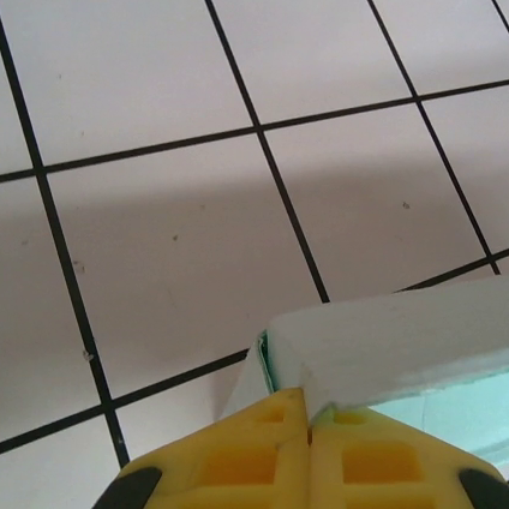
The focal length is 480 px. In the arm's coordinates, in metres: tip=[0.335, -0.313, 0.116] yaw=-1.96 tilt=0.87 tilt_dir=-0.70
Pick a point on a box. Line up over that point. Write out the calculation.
Box: at (493, 349)
Where the gripper would land: (213, 418)
Error right in the picture ~ 0.033 m
Error up in the picture ~ 0.012 m
Picture right, in the arm's axes = (cos(yaw), sin(yaw)) = (cos(-1.96), sin(-1.96)) = (-0.379, -0.925)
Picture up, in the arm's axes = (-sin(yaw), cos(yaw)) = (0.925, -0.379)
Move = error right * picture right + error up * picture up = 0.033 * (-0.379, -0.925) + 0.012 * (0.925, -0.379) = (-0.001, -0.035) m
Target = tip + move = (0.335, -0.313) + (-0.001, -0.035) = (0.334, -0.348) m
Length of the move = sqrt((-0.001)**2 + (-0.035)**2) = 0.035 m
Already lined up (within 0.02 m)? 0.035 >= 0.02, so no
